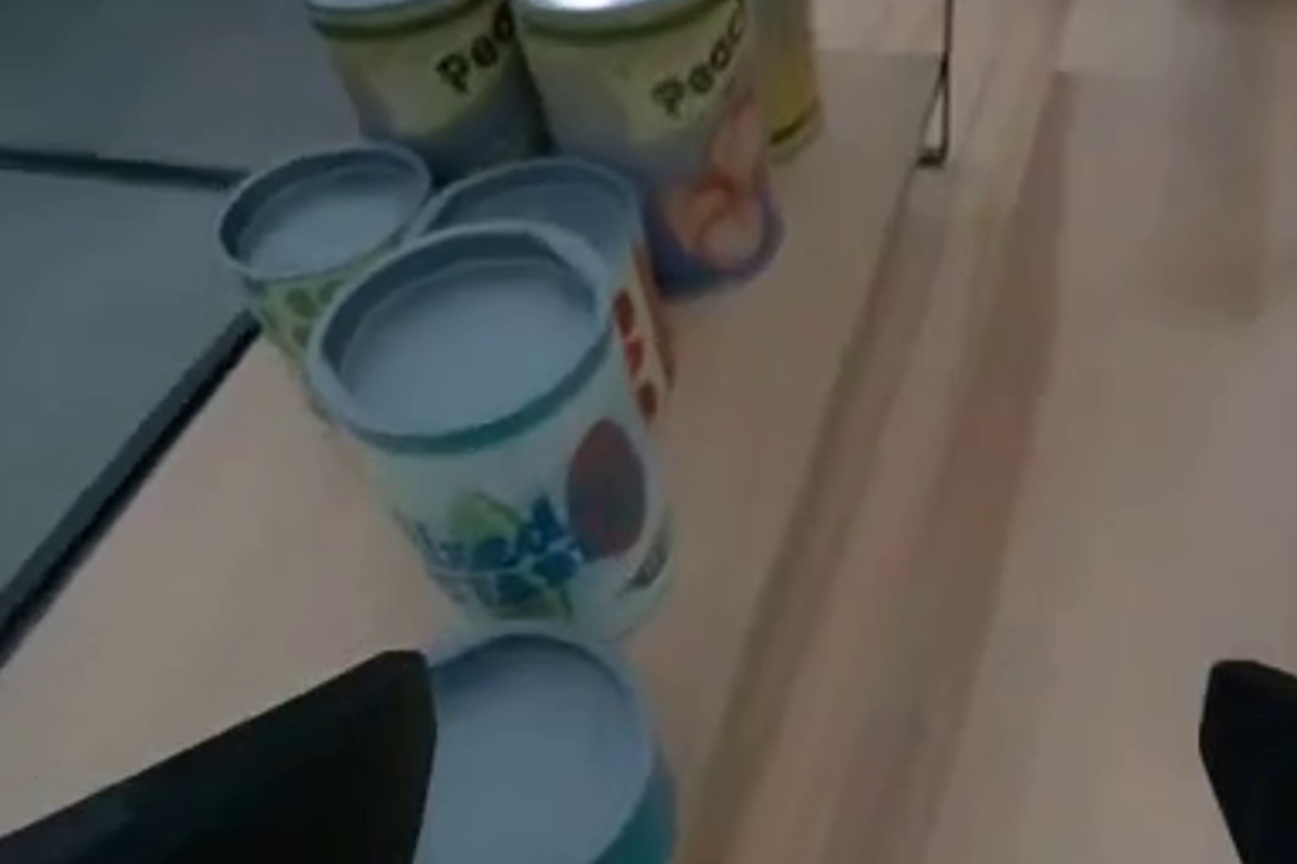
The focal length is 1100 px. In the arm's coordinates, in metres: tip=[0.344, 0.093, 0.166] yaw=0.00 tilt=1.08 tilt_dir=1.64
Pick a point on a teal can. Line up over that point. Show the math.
Teal can: at (529, 797)
Where the gripper would land: below the picture
Error right in the picture ≈ -0.065 m
Error up in the picture ≈ 0.045 m
Picture right, in the arm's axes = (cos(yaw), sin(yaw)) = (cos(0.00), sin(0.00)) = (1.000, 0.000)
Picture up, in the arm's axes = (-sin(yaw), cos(yaw)) = (0.000, 1.000)
Move = error right × picture right + error up × picture up = -0.065 × (1.000, 0.000) + 0.045 × (0.000, 1.000) = (-0.065, 0.045) m
New position = tip + move = (0.344, 0.093) + (-0.065, 0.045) = (0.279, 0.138) m
Length of the move = √((-0.065)² + 0.045²) = 0.079 m
Lined up to begin with (within 0.02 m)? 0.079 ≥ 0.02, so no
